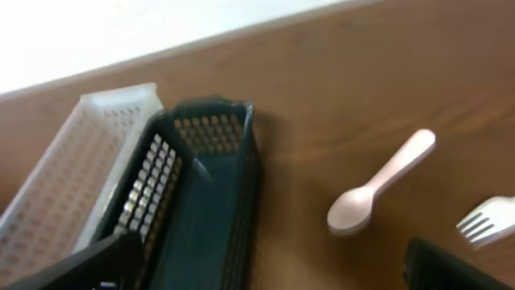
The spoon at (376, 185) and the black basket at (197, 197), which one is more close to the robot fingers?
spoon
